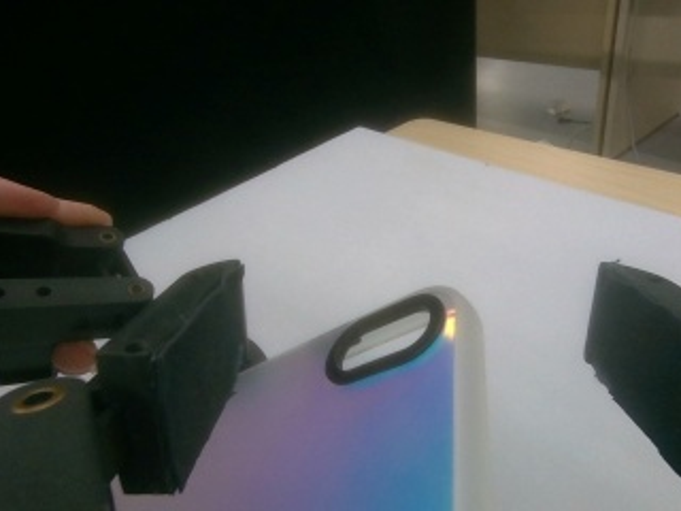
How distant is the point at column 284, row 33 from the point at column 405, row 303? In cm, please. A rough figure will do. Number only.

116

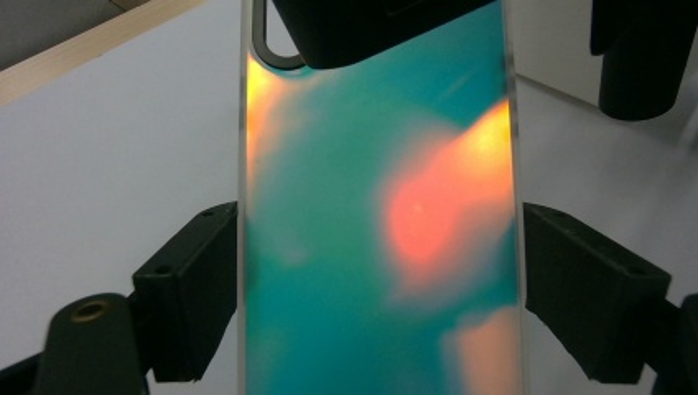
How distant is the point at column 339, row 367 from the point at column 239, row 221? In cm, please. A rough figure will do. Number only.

4

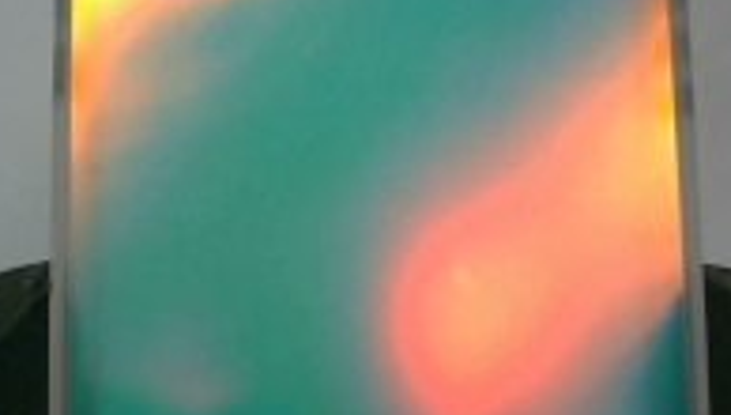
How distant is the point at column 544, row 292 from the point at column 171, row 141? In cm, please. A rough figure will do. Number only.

4

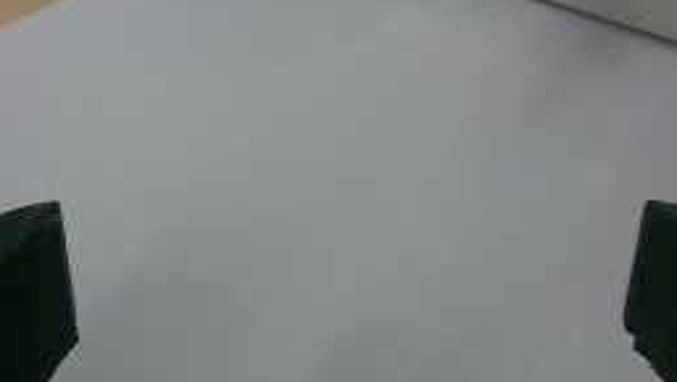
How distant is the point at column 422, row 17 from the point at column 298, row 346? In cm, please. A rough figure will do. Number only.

24

